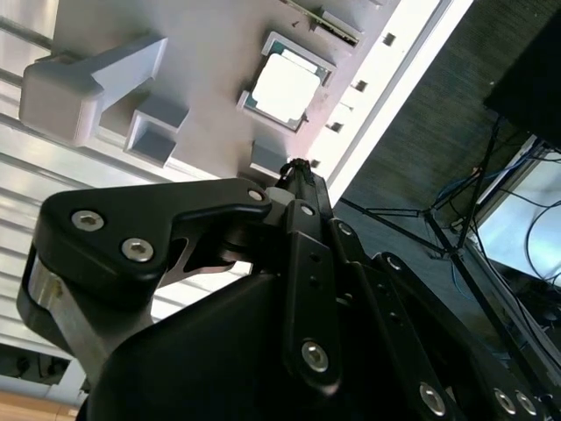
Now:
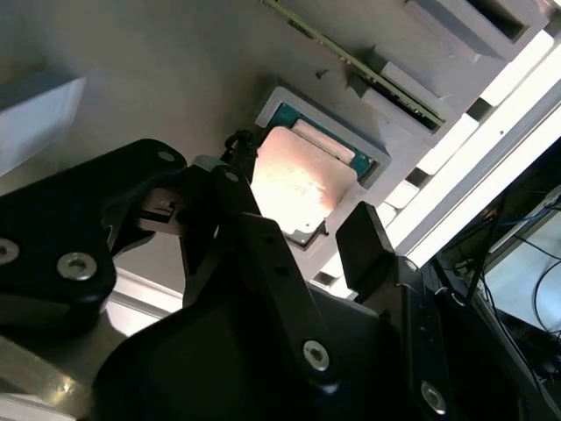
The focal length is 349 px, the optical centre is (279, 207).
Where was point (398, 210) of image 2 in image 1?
[351, 109]
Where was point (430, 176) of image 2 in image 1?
[366, 84]
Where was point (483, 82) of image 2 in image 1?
[383, 20]
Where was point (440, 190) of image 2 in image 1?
[375, 93]
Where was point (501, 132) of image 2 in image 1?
[403, 52]
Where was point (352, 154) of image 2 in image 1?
[316, 67]
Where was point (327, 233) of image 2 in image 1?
[308, 120]
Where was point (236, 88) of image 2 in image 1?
[249, 36]
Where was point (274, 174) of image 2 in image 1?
[274, 82]
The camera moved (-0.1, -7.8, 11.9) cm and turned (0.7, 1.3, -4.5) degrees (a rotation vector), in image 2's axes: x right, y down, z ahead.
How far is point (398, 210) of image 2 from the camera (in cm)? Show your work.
Match in image 1: (351, 109)
Lens distortion: small
Without the rotation = (351, 109) rotated by (-0.7, -1.3, 4.5) degrees = (350, 120)
Parallax in y = 120 − 210 = -90 px
Pixels from centre = 120 − 207 = -87 px
Depth = (focal length × move down − pixels from centre × move ahead) / parallax = (349 × (-7.8) − (-87) × 11.9) / (-90) = (-2722.2 − (-1035.3)) / (-90) = -1686.9 / (-90) = 18.7 cm
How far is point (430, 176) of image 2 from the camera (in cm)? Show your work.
Match in image 1: (366, 84)
Lens distortion: small
Without the rotation = (366, 84) rotated by (-0.7, -1.3, 4.5) degrees = (366, 96)
Parallax in y = 96 − 176 = -80 px
Pixels from centre = 96 − 207 = -111 px
Depth = (focal length × move down − pixels from centre × move ahead) / parallax = (349 × (-7.8) − (-111) × 11.9) / (-80) = (-2722.2 − (-1320.9)) / (-80) = -1401.3 / (-80) = 17.5 cm
